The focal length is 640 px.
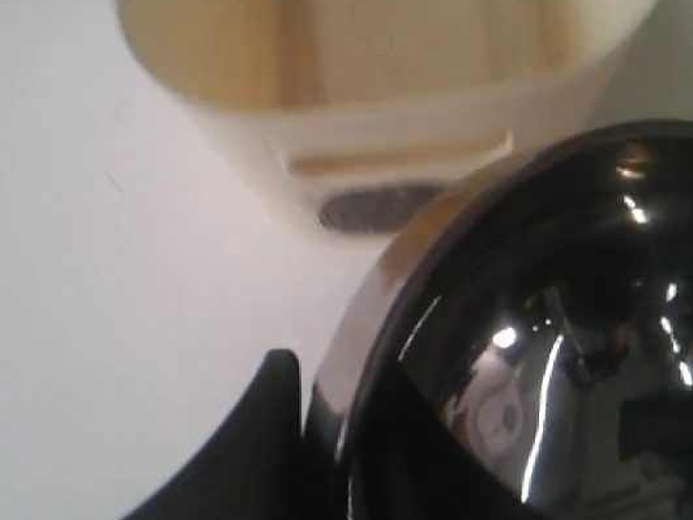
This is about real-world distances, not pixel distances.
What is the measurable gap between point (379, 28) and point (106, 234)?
19.2 cm

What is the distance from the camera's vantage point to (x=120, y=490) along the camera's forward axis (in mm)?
311

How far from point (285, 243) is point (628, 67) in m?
0.199

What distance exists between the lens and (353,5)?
0.370 meters

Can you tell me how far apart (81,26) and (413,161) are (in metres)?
0.267

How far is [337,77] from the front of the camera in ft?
1.187

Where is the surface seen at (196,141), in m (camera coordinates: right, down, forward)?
(-0.085, -0.067, 0.357)

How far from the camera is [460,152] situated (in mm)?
228

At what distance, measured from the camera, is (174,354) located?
12.85 inches

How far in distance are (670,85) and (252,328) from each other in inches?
9.60

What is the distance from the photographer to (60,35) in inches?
15.32

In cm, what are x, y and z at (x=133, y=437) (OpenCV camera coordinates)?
(-10.4, 8.6, 31.7)

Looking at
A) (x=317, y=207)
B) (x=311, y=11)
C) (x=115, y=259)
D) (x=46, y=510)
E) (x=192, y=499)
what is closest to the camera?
(x=192, y=499)

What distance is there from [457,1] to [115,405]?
0.930 ft

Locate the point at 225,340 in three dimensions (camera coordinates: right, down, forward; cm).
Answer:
(-6.1, 4.0, 32.5)

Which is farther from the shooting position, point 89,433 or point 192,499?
point 89,433

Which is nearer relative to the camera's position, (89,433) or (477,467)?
(477,467)

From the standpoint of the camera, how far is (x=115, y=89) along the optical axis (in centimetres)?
37.4

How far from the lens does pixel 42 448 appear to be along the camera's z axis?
32.2 cm

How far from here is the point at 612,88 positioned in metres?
0.333

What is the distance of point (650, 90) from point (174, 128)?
0.254 m

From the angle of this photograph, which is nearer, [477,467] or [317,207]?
[477,467]

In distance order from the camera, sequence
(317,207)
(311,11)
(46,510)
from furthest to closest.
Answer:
(311,11), (46,510), (317,207)
